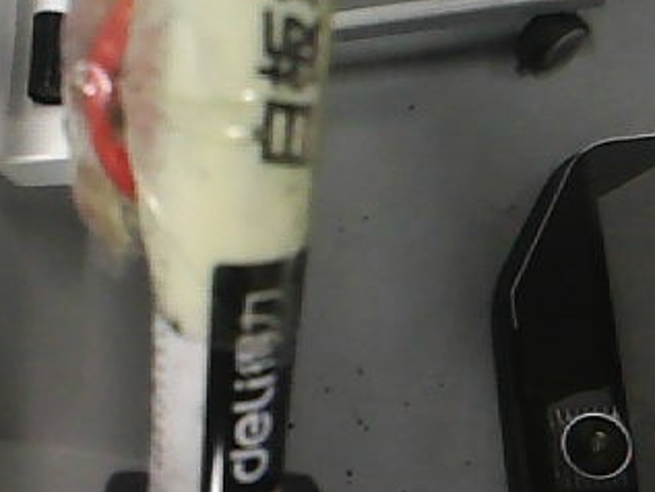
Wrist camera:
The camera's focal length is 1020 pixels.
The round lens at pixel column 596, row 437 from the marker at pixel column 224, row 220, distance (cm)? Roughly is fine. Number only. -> 80
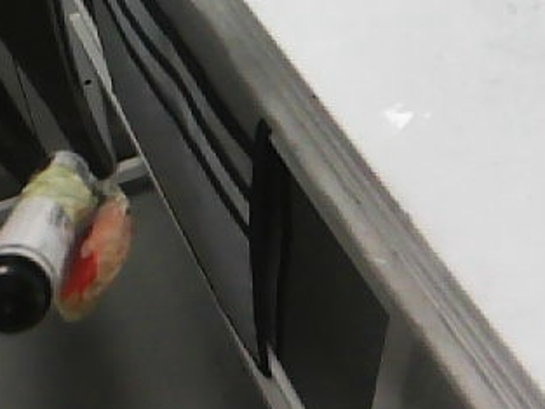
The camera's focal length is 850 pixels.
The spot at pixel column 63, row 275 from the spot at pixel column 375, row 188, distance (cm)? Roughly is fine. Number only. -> 13
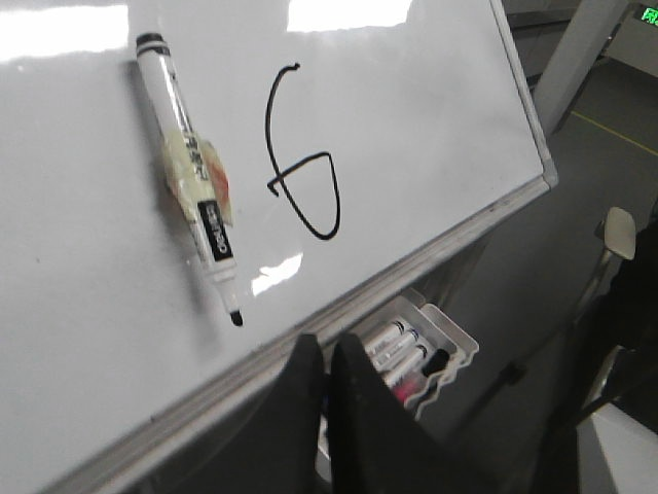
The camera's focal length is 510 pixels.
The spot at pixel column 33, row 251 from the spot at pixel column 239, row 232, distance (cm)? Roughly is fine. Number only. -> 10
